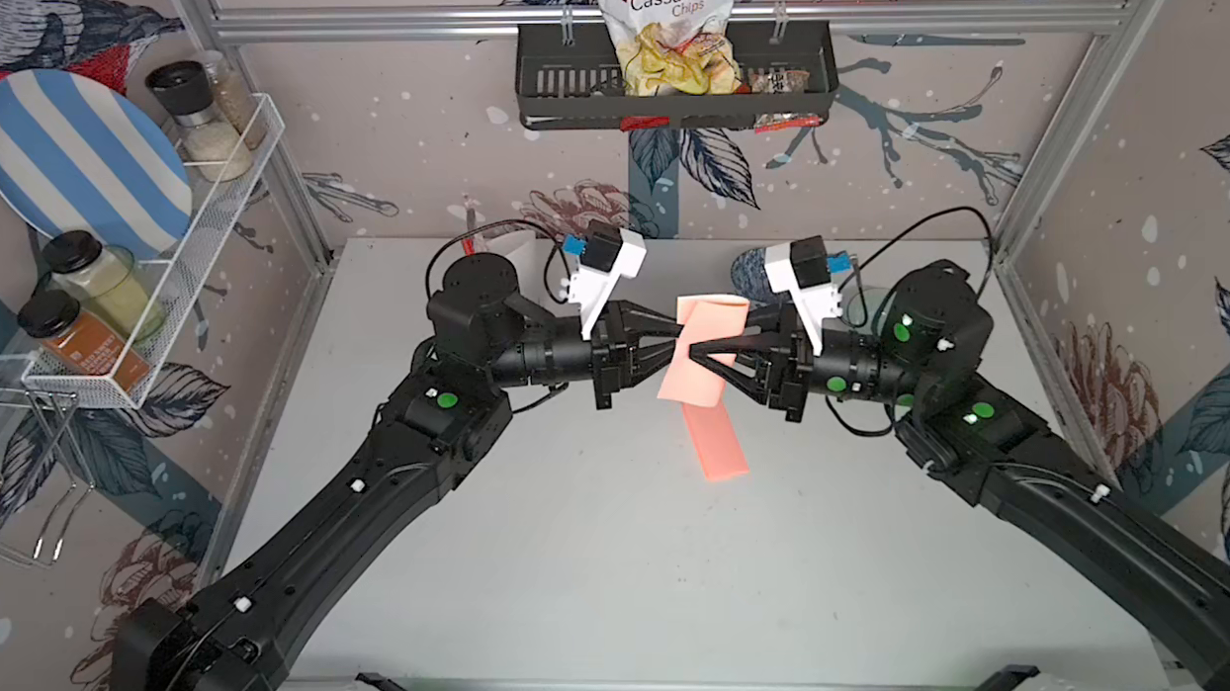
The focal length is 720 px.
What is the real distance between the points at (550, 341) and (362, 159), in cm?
72.2
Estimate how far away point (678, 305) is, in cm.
61.9
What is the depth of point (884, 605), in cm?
86.6
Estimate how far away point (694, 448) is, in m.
0.993
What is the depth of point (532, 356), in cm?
59.8
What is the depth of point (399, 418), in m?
0.548
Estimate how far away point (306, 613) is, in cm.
51.7
